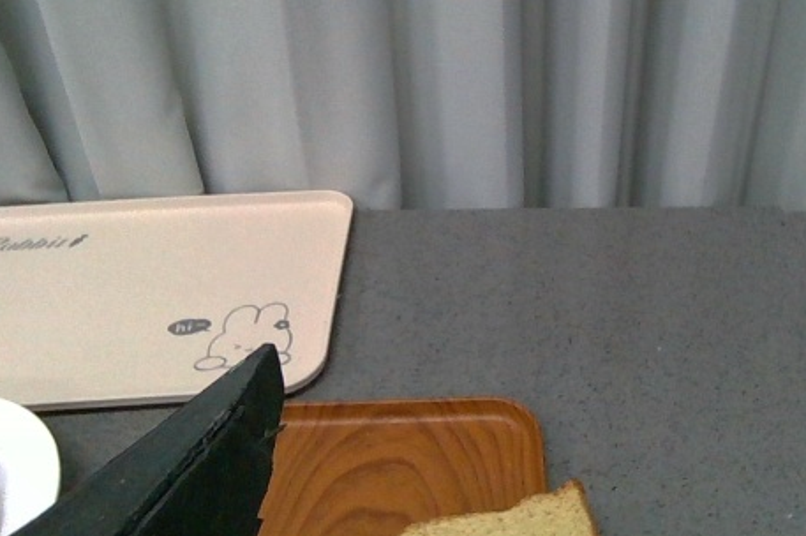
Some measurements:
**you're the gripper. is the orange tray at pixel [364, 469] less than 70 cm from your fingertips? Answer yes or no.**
Yes.

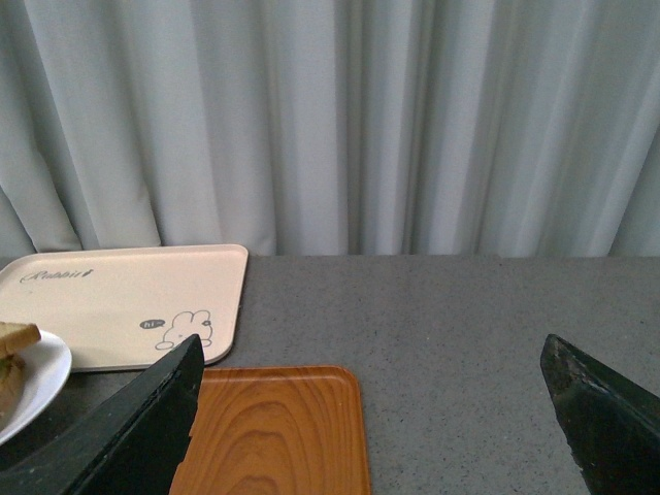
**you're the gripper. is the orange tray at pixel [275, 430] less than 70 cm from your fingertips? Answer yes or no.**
Yes.

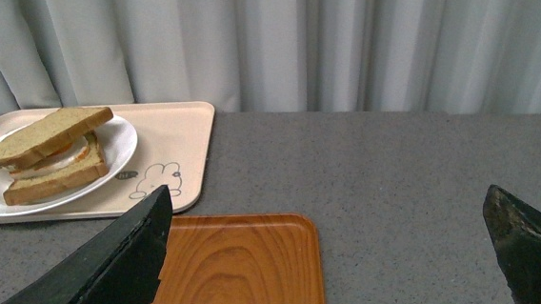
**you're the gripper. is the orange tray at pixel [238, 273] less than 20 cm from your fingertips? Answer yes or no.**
No.

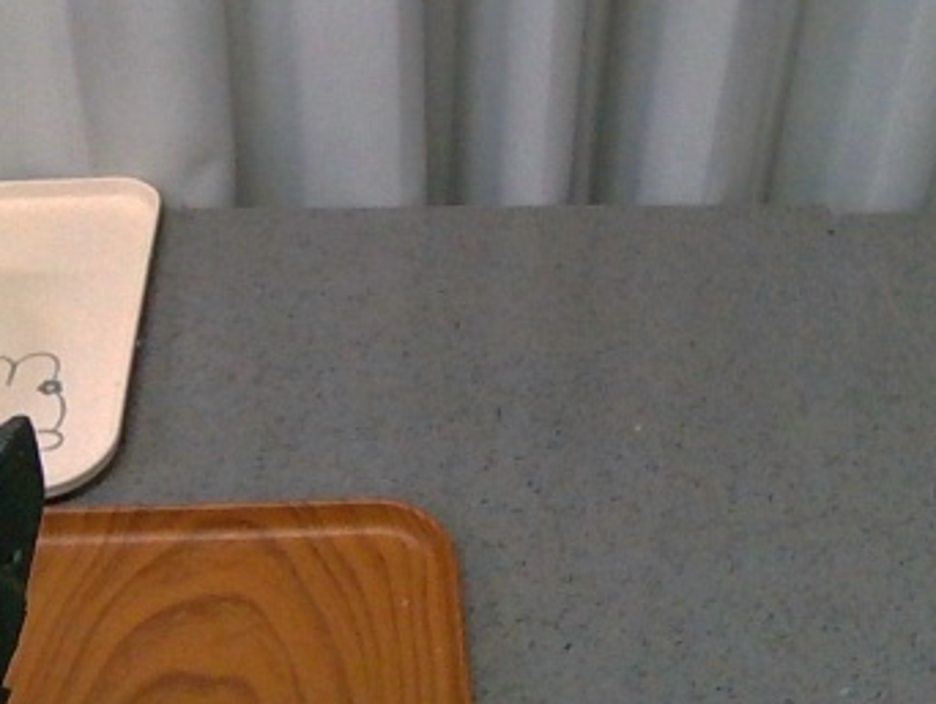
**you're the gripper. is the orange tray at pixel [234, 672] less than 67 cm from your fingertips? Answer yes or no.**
Yes.

